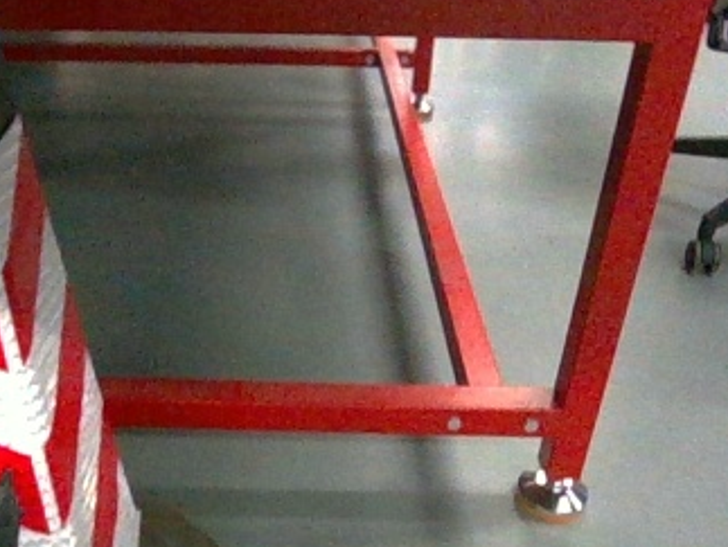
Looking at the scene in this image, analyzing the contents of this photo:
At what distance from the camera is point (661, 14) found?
29.32 inches

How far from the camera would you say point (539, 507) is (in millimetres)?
1000

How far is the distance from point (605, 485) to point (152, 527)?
0.519 meters

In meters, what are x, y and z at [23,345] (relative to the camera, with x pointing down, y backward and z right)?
(0.046, -0.560, -0.219)

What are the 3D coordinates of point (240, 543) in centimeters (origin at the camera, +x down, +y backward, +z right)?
(28.7, -93.6, -13.1)

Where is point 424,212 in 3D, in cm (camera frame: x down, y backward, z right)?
(-8.7, -132.7, 8.5)

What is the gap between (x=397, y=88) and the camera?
1802 mm

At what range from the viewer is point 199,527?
0.947m

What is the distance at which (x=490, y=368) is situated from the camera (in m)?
1.004

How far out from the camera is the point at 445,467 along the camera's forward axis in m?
1.065

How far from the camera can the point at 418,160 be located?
1491 millimetres

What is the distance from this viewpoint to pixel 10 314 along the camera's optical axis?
1.790 ft

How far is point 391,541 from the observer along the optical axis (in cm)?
96.0

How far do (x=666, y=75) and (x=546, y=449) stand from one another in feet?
1.384
